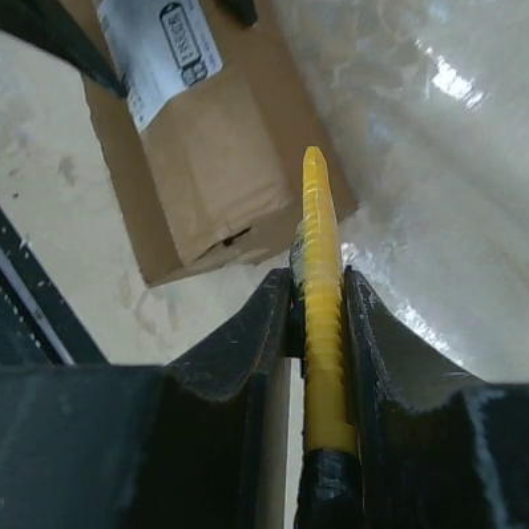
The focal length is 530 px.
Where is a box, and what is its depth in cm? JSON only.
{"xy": [204, 157], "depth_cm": 23.7}
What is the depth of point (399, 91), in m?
0.285
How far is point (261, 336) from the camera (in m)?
0.095
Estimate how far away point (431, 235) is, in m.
0.275
